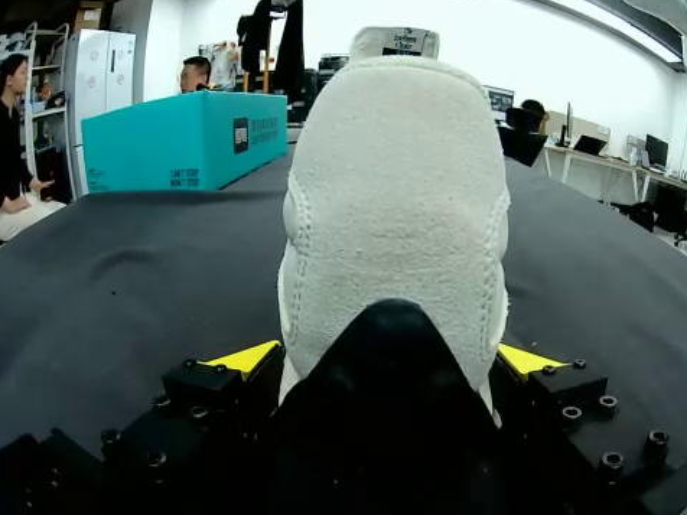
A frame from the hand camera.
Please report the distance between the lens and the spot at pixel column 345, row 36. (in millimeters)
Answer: 2517 mm.
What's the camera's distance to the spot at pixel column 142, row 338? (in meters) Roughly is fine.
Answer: 0.14 m.
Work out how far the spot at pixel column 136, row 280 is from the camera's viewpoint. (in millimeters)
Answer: 192 mm.
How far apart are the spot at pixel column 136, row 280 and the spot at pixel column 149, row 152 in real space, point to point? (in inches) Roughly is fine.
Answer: 11 in.
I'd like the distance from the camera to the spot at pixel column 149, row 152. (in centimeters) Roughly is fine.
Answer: 36 cm.
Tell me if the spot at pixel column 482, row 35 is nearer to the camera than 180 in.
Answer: Yep.
